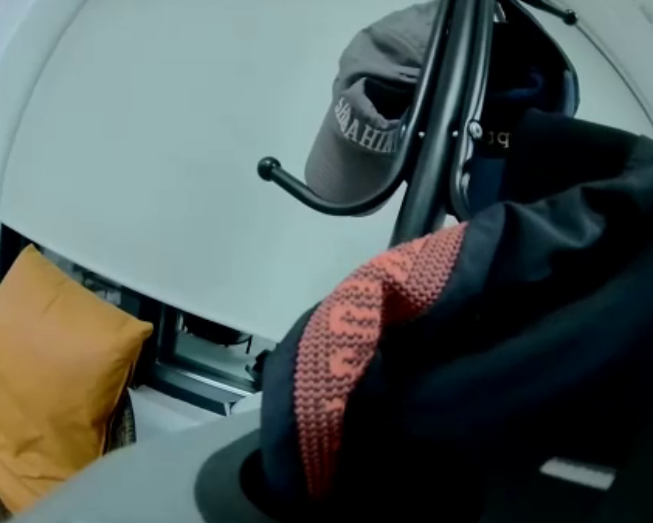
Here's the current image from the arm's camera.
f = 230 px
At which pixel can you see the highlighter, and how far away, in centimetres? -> can't see any highlighter
Can you tell how much farther the camera is from the point at [242, 115] than from the grey cap at [371, 126] in centimetres? -> 32.0 centimeters
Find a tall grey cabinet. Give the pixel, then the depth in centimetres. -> no tall grey cabinet visible
